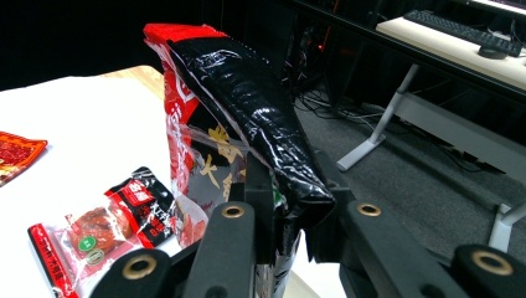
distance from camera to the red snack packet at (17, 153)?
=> About 0.397 m.
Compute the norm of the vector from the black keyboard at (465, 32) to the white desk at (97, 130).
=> I'd say 1.350 m.
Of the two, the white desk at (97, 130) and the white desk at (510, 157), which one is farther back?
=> The white desk at (510, 157) sits farther back.
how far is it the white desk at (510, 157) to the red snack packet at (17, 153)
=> Around 1.778 m.
